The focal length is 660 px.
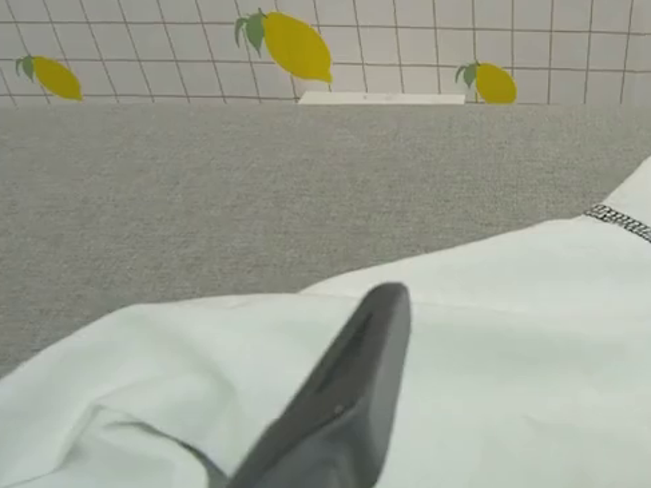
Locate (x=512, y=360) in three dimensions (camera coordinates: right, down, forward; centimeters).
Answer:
(5.4, 3.5, 18.8)

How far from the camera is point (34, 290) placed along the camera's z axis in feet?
0.883

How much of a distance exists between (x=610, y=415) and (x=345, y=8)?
76.8 cm

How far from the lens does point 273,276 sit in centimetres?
25.1

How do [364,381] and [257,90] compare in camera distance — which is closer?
[364,381]

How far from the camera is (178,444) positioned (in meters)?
0.194

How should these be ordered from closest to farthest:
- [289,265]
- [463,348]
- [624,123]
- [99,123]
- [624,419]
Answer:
[624,419] → [463,348] → [289,265] → [624,123] → [99,123]

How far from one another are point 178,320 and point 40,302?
3.38 inches

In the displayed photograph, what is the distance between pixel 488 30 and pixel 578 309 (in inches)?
27.50

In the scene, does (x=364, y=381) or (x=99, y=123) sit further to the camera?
(x=99, y=123)

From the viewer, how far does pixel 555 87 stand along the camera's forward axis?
836 millimetres

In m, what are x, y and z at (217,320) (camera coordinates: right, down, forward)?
(-0.029, 0.021, 0.197)

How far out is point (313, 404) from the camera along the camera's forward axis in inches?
3.35

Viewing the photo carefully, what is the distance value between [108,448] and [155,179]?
0.158m

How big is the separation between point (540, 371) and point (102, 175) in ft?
0.768

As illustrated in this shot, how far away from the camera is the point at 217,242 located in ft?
0.903

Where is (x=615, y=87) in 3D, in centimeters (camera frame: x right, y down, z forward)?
(37.9, -21.3, 81.2)

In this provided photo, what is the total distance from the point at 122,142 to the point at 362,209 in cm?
15.3

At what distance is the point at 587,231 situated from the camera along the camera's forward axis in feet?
0.710

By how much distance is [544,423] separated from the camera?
0.172m

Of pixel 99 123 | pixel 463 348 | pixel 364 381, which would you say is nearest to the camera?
pixel 364 381

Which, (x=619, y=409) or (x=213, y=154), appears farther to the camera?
(x=213, y=154)

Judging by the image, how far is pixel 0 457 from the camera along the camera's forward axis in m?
0.197
